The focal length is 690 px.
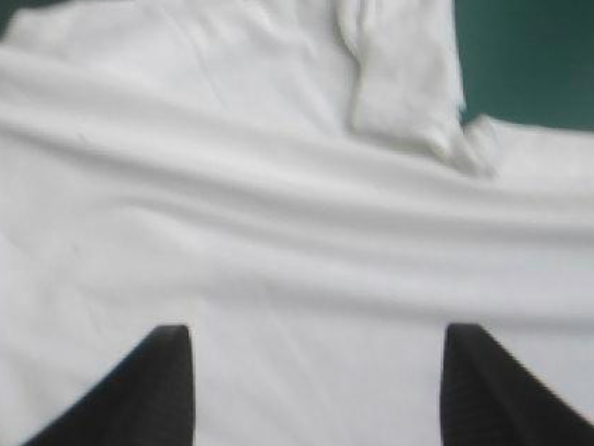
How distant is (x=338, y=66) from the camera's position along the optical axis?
430mm

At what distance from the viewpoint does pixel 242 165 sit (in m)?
0.392

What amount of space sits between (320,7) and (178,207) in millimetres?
166

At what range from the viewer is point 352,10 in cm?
44.4

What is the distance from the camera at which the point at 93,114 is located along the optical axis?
390 millimetres

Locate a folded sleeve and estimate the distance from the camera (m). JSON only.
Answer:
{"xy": [407, 44], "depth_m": 0.441}

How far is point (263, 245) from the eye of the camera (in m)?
0.382

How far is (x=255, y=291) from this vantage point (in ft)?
1.217

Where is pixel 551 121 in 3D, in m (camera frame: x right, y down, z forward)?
(0.160, -0.064, 0.435)

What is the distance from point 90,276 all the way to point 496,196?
0.761 feet

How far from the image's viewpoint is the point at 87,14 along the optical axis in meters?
0.419

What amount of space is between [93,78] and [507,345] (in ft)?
0.899

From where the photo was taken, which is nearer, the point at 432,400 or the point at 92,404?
the point at 92,404

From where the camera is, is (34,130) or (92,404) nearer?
(92,404)

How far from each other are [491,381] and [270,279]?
28.2 centimetres

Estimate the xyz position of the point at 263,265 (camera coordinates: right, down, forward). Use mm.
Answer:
(-18, 23, 376)

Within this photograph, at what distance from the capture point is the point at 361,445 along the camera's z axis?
0.354m
